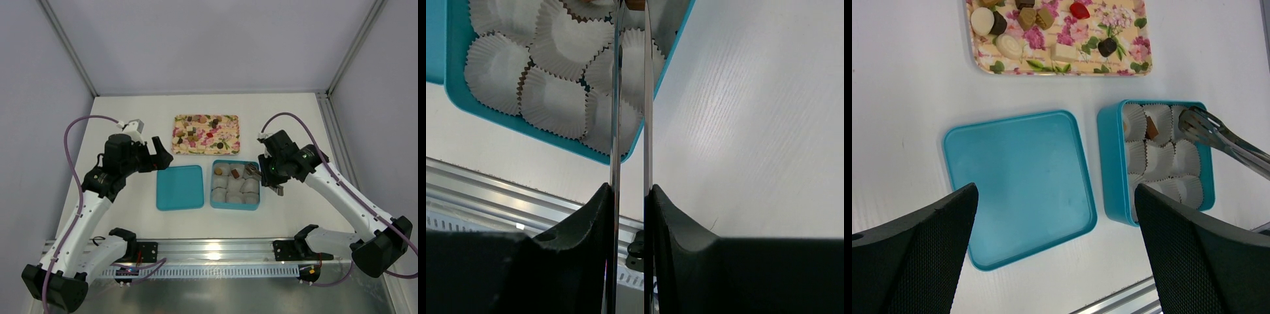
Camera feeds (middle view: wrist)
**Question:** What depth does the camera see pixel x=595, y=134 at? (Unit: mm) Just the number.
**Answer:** 266

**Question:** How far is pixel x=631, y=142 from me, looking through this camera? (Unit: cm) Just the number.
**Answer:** 25.5

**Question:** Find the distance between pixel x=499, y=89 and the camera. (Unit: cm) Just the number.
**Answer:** 27.6

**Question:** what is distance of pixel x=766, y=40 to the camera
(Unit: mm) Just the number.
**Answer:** 237

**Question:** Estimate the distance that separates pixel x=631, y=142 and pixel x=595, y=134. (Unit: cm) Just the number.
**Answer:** 4.1

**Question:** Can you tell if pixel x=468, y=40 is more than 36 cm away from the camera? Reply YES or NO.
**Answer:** NO

